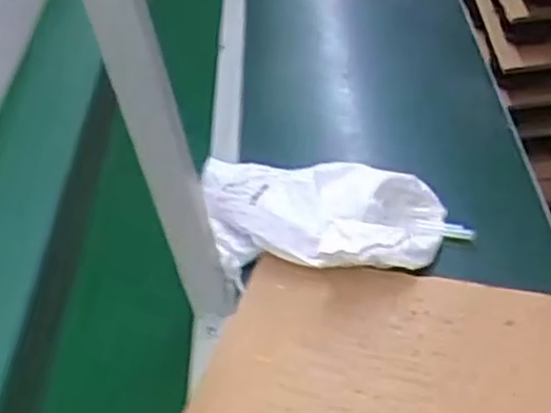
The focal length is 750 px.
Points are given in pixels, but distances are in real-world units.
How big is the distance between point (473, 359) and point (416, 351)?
0.059 meters

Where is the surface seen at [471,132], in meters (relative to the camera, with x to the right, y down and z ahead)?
(0.314, -0.118, 1.197)

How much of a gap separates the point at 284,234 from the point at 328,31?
1.091 metres

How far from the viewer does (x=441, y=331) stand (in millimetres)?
801

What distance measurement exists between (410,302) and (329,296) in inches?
3.67

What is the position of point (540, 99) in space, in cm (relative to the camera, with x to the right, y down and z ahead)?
(58.1, -23.2, 163.7)

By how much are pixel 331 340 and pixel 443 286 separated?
0.145m

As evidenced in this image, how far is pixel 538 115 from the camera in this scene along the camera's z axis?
5.434ft

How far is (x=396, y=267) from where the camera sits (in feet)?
2.831

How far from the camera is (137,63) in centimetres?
66.9

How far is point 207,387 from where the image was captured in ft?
2.543

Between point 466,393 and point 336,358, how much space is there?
0.138m

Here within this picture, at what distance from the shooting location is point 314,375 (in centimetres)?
78.1

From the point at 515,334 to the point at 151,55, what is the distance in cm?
47.4

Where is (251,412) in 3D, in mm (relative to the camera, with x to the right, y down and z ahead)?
(-24, 210, 754)

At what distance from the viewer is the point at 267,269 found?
2.976ft

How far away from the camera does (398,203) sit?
910 millimetres

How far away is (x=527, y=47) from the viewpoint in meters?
1.631
